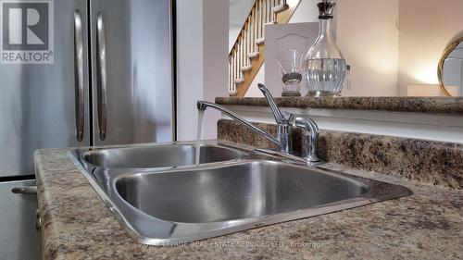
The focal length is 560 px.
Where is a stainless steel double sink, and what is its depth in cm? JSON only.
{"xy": [216, 188], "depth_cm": 109.1}
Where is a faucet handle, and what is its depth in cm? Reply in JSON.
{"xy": [272, 105], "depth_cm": 116.0}
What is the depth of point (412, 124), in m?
0.97
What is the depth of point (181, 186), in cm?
106.9
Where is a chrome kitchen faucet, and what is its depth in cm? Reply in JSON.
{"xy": [281, 127], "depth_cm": 117.1}
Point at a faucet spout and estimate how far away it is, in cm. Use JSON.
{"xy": [238, 119], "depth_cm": 121.2}
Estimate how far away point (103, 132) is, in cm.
180.3
